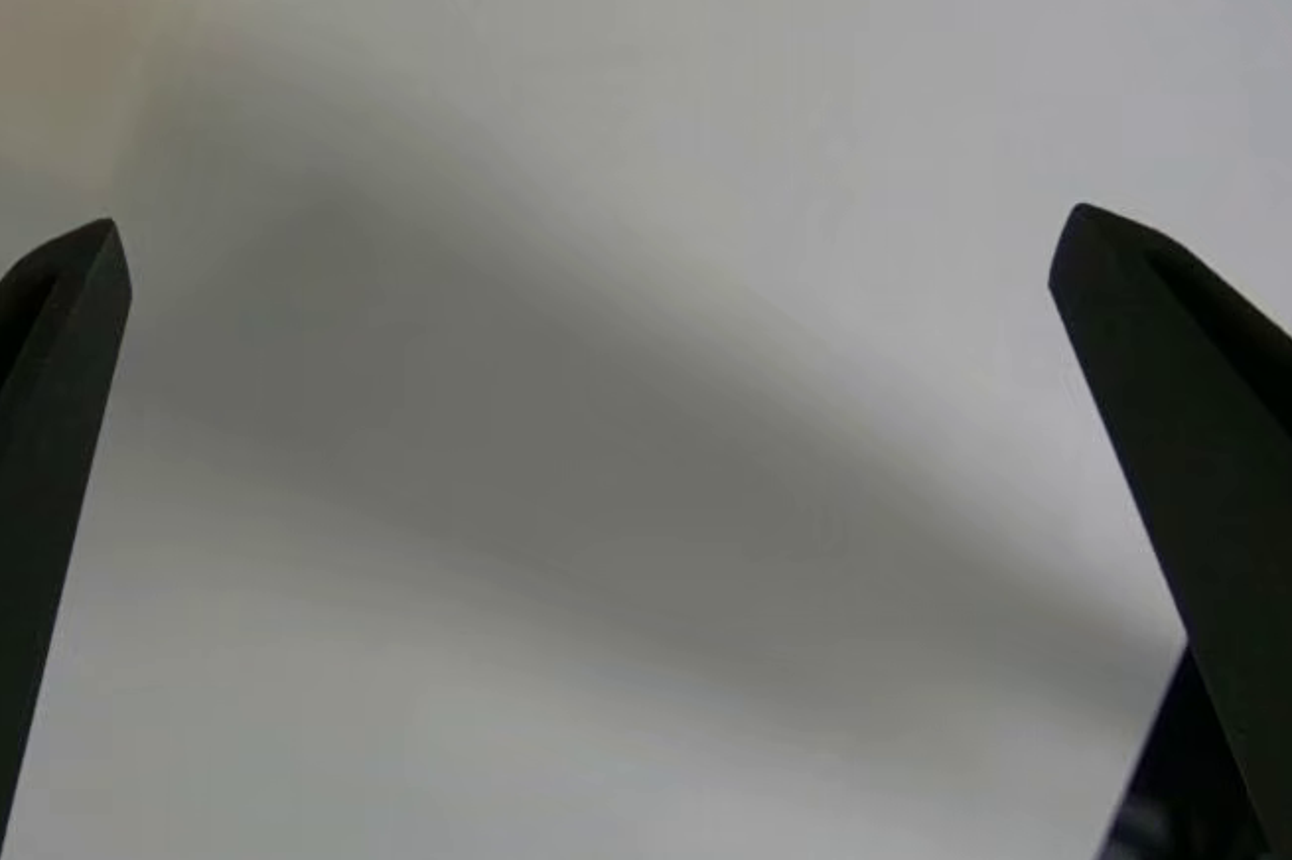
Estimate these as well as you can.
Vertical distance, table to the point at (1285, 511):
15.9 cm
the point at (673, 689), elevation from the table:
0.0 cm
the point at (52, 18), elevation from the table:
2.6 cm
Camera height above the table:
23.9 cm
